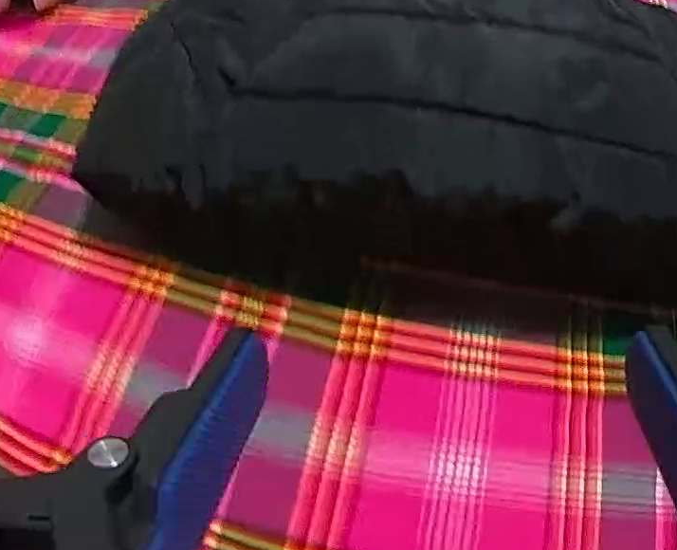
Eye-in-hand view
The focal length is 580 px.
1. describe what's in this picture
A gripper with two blue-padded fingers is open in front of a dark, padded-looking fabric item lying on a bright pink checked cloth.
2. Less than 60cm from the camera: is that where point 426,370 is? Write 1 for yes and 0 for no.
1
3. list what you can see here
A black stitched fabric item, a colourful cloth under it, and two gripper fingers.
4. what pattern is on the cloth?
plaid with crossing stripes
